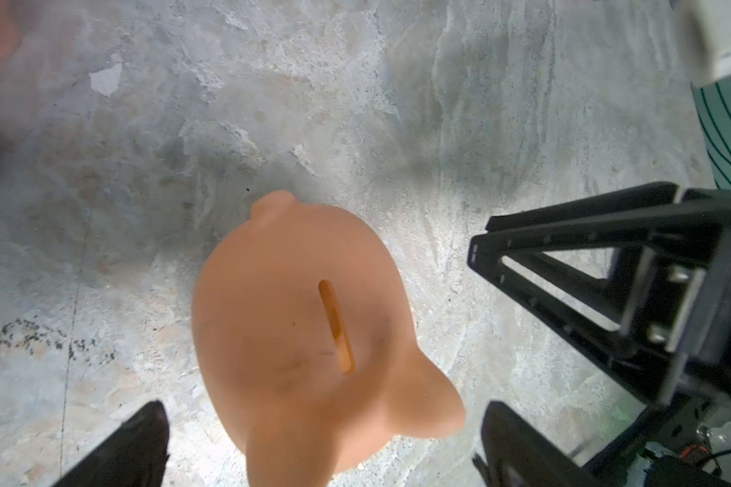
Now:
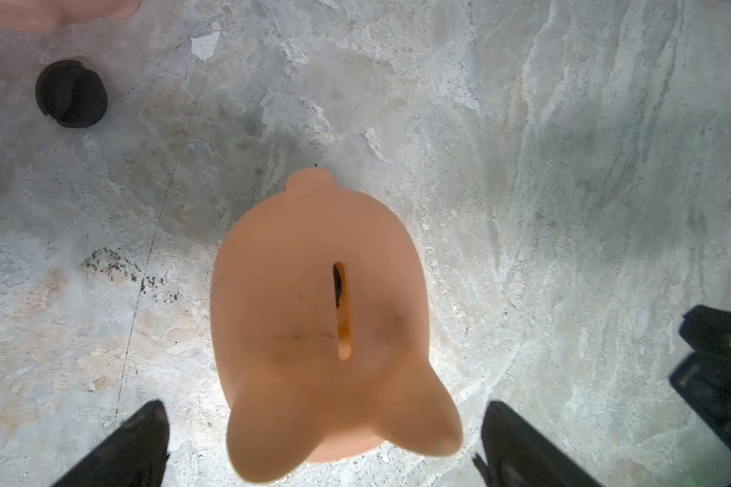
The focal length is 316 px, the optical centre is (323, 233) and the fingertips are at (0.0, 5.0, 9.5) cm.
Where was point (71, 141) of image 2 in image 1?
out of view
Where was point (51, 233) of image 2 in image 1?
out of view
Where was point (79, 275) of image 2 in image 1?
out of view
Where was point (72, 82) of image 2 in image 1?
out of view
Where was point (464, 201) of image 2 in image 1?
[397, 202]
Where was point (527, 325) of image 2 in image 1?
[469, 307]
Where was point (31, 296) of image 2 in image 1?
out of view
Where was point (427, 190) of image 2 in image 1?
[362, 197]
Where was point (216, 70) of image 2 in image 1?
[124, 105]
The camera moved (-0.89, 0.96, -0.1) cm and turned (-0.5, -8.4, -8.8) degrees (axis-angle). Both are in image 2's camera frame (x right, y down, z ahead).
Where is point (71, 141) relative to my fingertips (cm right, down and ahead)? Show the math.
In image 1: out of view, so can't triangulate
Estimated depth ≈ 19.0 cm
Right of the camera ≈ -15.1 cm
Down from the camera ≈ -5.2 cm
Offset = (right, down, depth) − fingertips = (-15.1, -5.2, 19.0) − (0.0, 5.0, 9.5) = (-15.1, -10.2, 9.5) cm
Would the fingertips close on that exact spot? no
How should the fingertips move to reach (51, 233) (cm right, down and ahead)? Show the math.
In image 1: out of view, so can't triangulate
Estimated depth ≈ 18.9 cm
Right of the camera = (x − centre x) × depth ÷ focal length = (51 − 323) × 18.9 ÷ 316 = -16.3 cm
Down from the camera = (y − centre y) × depth ÷ focal length = (233 − 233) × 18.9 ÷ 316 = 0.0 cm
Offset = (right, down, depth) − fingertips = (-16.3, 0.0, 18.9) − (0.0, 5.0, 9.5) = (-16.3, -5.0, 9.4) cm
Would the fingertips close on that exact spot? no
